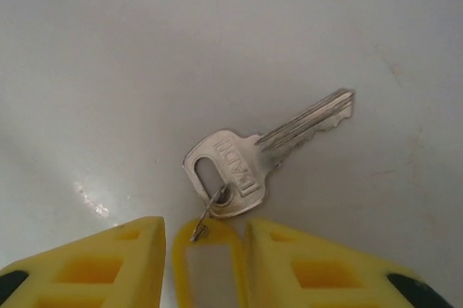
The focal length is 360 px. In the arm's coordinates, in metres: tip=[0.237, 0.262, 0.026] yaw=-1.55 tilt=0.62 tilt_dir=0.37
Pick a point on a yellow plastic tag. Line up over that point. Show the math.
Yellow plastic tag: at (210, 279)
Where the gripper would land: (215, 223)
Gap right in the picture: about -0.002 m
Gap up in the picture: about -0.016 m
Picture right, in the arm's axes = (cos(yaw), sin(yaw)) = (cos(-1.55), sin(-1.55)) = (0.021, -1.000)
Picture up, in the arm's axes = (-sin(yaw), cos(yaw)) = (1.000, 0.021)
Move = gap right * picture right + gap up * picture up = -0.002 * (0.021, -1.000) + (-0.016) * (1.000, 0.021) = (-0.016, 0.002) m
New position = tip + move = (0.237, 0.262) + (-0.016, 0.002) = (0.221, 0.264) m
Length of the move = sqrt((-0.016)^2 + 0.002^2) = 0.016 m
Lined up before the move (within 0.02 m)? 0.016 < 0.02, so yes
